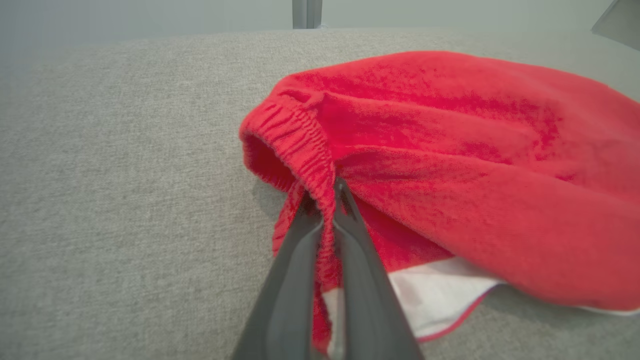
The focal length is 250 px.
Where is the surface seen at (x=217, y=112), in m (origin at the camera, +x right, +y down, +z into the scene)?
(-0.068, -0.039, 0.161)

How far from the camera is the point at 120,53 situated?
8.38 inches

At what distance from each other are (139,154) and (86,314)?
8.1cm

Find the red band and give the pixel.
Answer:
(304, 150)

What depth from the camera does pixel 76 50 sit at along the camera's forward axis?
0.214 metres

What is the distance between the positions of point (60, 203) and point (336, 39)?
0.253m

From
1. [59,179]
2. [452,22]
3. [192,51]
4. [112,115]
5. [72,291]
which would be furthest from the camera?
[452,22]

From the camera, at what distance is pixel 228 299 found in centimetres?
9.6

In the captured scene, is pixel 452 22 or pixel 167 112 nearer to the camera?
pixel 167 112

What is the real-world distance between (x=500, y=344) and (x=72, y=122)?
0.845 ft

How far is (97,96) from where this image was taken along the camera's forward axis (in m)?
0.166

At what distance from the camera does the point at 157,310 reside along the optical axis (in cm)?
9.2

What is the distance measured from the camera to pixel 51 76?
7.16 inches

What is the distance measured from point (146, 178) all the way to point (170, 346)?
81 mm

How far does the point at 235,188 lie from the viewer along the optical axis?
0.414 feet

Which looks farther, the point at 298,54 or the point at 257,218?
the point at 298,54

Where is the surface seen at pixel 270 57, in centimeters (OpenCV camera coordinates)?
(-4.4, -10.0, 21.4)

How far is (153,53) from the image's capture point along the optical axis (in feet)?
0.699
